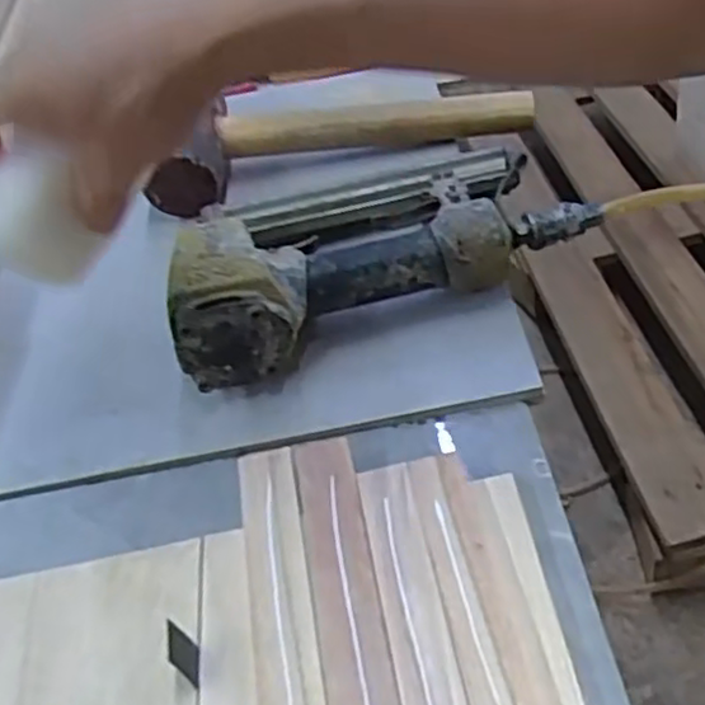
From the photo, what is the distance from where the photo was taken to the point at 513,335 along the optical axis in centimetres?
46.8

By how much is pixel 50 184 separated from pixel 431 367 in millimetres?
213

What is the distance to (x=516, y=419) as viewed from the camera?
438mm

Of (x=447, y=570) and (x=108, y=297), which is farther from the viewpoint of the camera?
(x=108, y=297)

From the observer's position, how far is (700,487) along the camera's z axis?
989 millimetres

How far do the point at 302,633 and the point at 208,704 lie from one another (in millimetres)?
46

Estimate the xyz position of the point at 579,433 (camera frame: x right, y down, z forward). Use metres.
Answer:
(0.344, 0.123, 1.241)

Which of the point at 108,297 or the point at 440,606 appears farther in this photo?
the point at 108,297

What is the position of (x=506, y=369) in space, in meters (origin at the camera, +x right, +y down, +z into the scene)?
(0.084, 0.009, 0.452)

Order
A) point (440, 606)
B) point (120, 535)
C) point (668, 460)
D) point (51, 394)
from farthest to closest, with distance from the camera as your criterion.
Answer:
point (668, 460)
point (51, 394)
point (120, 535)
point (440, 606)

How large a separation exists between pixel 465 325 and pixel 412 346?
3.3 centimetres

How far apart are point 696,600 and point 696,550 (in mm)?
111

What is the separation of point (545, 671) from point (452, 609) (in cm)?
4.5

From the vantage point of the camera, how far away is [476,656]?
13.25 inches

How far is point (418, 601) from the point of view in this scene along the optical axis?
36.0 cm

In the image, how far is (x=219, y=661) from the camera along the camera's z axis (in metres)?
0.36

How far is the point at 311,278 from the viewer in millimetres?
467

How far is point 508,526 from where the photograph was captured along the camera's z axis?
38.1 centimetres

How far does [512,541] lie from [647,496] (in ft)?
2.24

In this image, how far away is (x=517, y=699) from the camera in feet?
1.06

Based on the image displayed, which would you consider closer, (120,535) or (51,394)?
(120,535)

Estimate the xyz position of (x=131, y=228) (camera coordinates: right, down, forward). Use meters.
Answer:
(-0.156, -0.089, 0.606)

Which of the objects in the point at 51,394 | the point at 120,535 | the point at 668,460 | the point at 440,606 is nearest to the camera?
the point at 440,606
